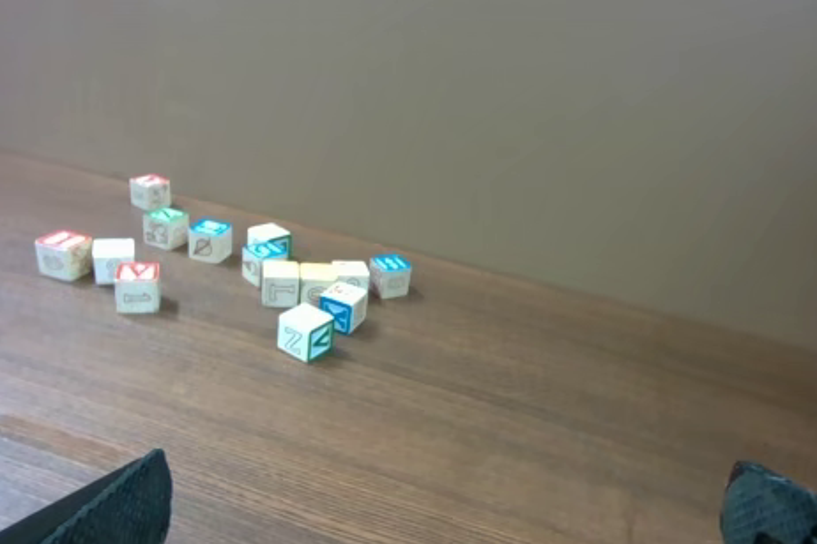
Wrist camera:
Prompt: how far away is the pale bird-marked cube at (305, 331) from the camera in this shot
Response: 42 cm

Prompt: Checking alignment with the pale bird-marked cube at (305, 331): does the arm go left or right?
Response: left

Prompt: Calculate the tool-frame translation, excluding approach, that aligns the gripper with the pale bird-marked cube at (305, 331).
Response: 11 cm to the left and 14 cm down

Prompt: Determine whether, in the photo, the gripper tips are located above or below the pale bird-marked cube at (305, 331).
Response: below

